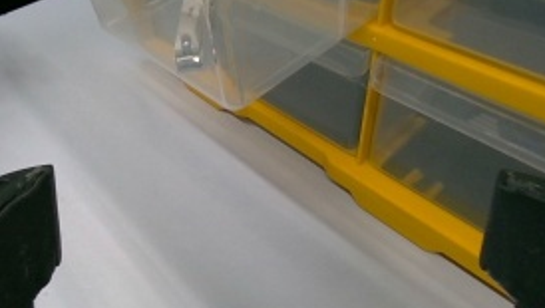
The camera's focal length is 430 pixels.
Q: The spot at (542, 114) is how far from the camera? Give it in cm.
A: 17.8
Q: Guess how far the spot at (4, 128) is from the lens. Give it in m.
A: 0.355
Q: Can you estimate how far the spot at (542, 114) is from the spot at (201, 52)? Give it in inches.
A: 5.3
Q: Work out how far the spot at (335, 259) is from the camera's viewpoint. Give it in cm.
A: 25.9
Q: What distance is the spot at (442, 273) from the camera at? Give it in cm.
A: 25.2
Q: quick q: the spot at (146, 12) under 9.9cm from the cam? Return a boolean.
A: false
